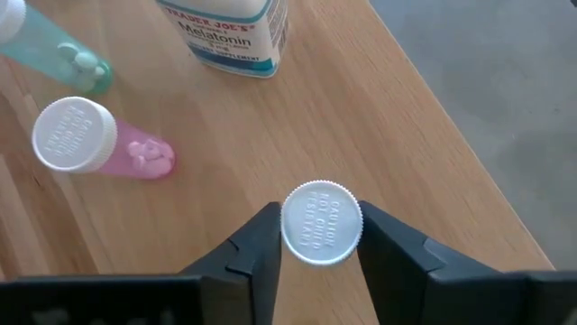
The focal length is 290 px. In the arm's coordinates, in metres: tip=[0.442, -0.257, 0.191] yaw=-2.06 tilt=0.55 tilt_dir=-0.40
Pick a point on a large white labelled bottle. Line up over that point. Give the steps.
Large white labelled bottle: pixel (230, 32)
Where the gripper would land: (322, 212)
Error right in the image: about -0.037 m
Error up in the image: about 0.072 m
Image right, in the arm's axes = (cos(yaw), sin(yaw)) = (cos(-2.06), sin(-2.06)) = (-0.470, -0.883)
Image up, in the arm's axes = (-sin(yaw), cos(yaw)) = (0.883, -0.470)
Move = error right * image right + error up * image up = -0.037 * (-0.470, -0.883) + 0.072 * (0.883, -0.470) = (0.081, -0.001) m
Goal = tip + move = (0.442, -0.257) + (0.081, -0.001) = (0.523, -0.258) m
Distance to move = sqrt(0.081^2 + (-0.001)^2) = 0.081 m
Lined up already (within 0.02 m)? 0.081 >= 0.02, so no
